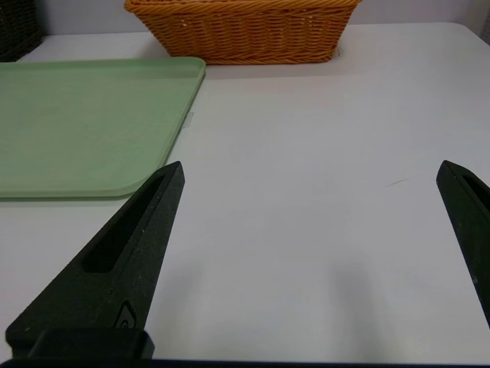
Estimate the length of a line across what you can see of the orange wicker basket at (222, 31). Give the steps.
True size: about 24.4 cm
Edges: (151, 32), (342, 32)
Size in pixels = 342 - 151 = 191 px
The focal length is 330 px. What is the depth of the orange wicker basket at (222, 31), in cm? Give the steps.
Depth = focal length * true size / size in pixels = 330 * 24.4 / 191 = 42.2 cm
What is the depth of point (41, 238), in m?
0.24
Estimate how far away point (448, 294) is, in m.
0.19
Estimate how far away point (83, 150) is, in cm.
31.6
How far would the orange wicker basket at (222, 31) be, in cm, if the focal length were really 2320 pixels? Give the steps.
Depth = focal length * true size / size in pixels = 2320 * 24.4 / 191 = 296.4 cm
